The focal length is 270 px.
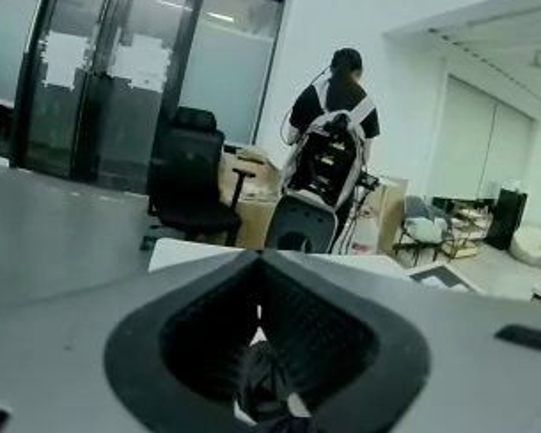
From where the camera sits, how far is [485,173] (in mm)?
3749

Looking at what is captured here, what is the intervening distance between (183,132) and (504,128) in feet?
16.236

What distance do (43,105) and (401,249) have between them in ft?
14.477

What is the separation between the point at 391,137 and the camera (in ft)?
9.674

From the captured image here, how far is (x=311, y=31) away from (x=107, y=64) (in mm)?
2142

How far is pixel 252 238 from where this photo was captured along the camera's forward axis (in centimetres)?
217.3

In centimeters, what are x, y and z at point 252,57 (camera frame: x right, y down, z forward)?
(-18.5, -165.3, 246.5)

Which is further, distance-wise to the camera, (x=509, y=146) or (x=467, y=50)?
(x=509, y=146)

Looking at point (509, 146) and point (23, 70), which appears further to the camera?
point (509, 146)

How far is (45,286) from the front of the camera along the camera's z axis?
54.72 inches

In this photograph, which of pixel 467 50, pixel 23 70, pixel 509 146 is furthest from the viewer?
pixel 509 146

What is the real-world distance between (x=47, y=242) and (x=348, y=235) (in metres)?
2.293

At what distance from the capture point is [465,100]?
310.4 cm

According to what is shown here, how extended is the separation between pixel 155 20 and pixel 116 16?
0.415 metres

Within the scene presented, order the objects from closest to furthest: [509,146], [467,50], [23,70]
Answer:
1. [23,70]
2. [467,50]
3. [509,146]

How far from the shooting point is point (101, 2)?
1.784 m

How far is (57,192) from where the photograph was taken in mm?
2223

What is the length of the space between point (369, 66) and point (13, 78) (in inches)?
154.42

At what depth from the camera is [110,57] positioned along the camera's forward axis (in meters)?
2.062

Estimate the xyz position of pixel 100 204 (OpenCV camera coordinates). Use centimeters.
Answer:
(-159.5, -2.3, 232.3)

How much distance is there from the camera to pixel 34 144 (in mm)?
2204

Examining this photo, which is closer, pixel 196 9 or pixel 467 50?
pixel 196 9

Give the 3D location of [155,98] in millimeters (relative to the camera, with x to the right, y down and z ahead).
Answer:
(-1171, -1119, 2346)
